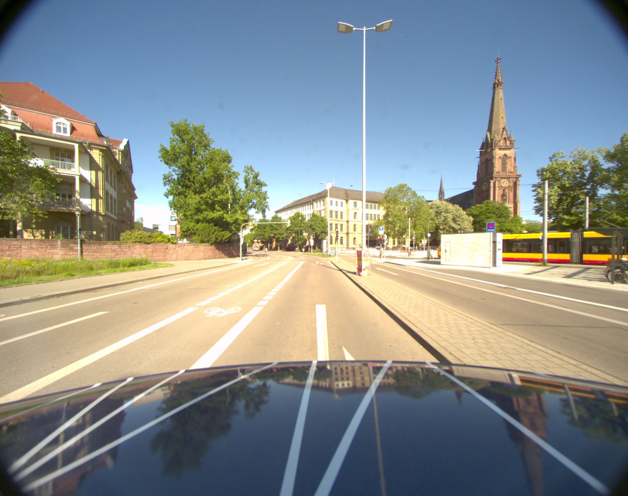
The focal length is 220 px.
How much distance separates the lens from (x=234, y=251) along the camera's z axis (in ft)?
123

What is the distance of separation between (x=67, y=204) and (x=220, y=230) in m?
18.0

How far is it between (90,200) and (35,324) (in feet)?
112

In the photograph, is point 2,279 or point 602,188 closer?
point 2,279

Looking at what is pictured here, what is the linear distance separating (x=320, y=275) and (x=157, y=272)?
1160 cm

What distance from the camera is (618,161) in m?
36.6

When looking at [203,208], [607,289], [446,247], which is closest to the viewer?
[607,289]

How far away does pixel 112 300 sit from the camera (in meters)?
7.89

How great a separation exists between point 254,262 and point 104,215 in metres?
22.1

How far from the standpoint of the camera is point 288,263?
949 inches

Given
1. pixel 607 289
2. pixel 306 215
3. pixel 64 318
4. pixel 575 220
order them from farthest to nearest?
pixel 306 215
pixel 575 220
pixel 607 289
pixel 64 318

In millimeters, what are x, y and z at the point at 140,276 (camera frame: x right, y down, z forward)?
(-10653, 1570, 13468)

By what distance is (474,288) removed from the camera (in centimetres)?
953

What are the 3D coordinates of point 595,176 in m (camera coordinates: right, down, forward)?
(51.11, -13.37, 40.16)

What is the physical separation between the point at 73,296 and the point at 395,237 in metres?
77.5

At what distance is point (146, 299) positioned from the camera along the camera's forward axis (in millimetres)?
7928

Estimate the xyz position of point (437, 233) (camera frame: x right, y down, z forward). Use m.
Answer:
(37.84, -5.29, 68.23)

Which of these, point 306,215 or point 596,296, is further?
point 306,215

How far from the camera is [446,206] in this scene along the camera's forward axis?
65.1 meters

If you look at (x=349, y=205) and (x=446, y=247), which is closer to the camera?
(x=446, y=247)

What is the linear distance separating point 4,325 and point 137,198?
2834 inches

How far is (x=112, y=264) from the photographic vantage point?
1528 cm

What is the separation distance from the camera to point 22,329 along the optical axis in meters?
5.04
